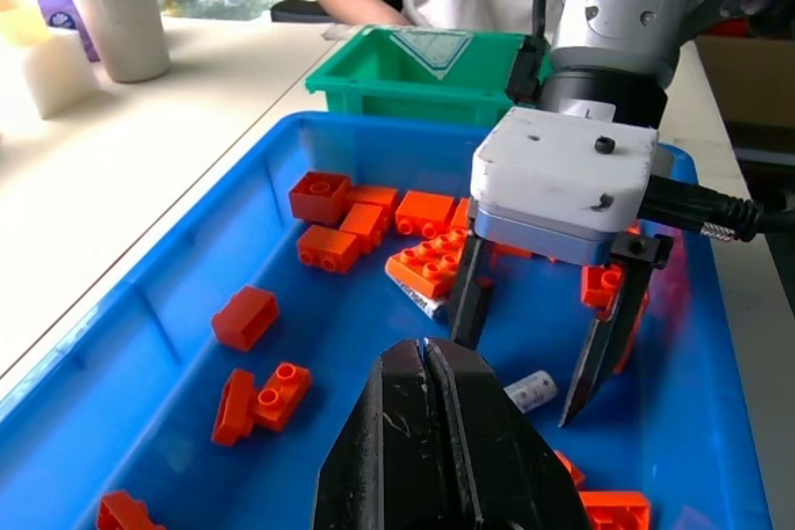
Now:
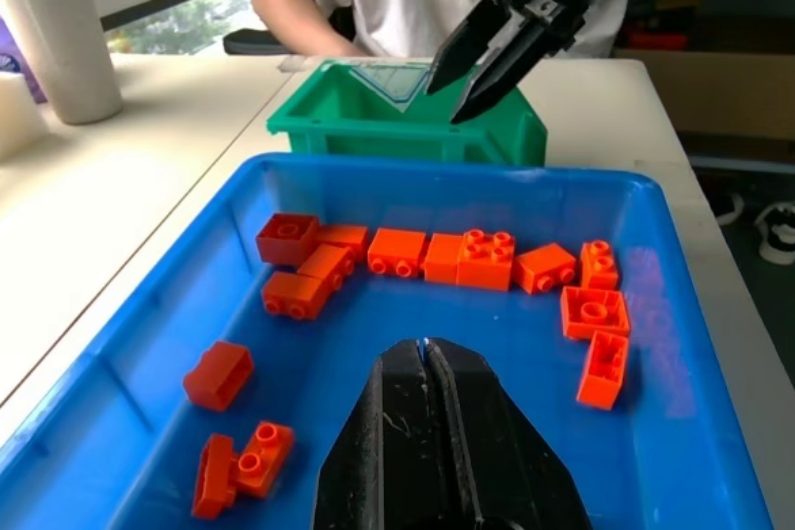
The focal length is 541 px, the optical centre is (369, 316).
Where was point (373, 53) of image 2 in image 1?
[418, 24]
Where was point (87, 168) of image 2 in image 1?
[133, 124]
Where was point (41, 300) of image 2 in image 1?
[84, 242]
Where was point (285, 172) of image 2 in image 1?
[320, 131]
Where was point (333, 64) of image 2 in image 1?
[374, 28]
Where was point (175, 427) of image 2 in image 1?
[202, 362]
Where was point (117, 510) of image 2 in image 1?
[144, 430]
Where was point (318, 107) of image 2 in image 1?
[357, 69]
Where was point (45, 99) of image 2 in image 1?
[98, 58]
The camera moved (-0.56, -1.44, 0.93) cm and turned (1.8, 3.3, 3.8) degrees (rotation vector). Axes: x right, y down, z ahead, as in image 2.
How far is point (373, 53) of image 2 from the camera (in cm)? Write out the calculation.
In image 1: (418, 24)
Lens distortion: small
Without the rotation = (418, 24) rotated by (-1.8, -3.3, -3.8) degrees = (368, 45)
Disparity in y = 45 − 53 = -8 px, too small to triangulate
Depth ≈ 78.6 cm
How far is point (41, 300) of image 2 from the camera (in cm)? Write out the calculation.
In image 1: (84, 242)
Lens distortion: small
Without the rotation = (84, 242) rotated by (-1.8, -3.3, -3.8) degrees = (40, 278)
Disparity in y = 278 − 300 = -22 px
Pixels from centre = 278 − 316 = -38 px
Depth = (focal length × move down − pixels from centre × move ahead) / disparity = (541 × (-1.44) − (-38) × 0.93) / (-22) = (-779.04 − (-35.34)) / (-22) = -743.7 / (-22) = 33.8 cm
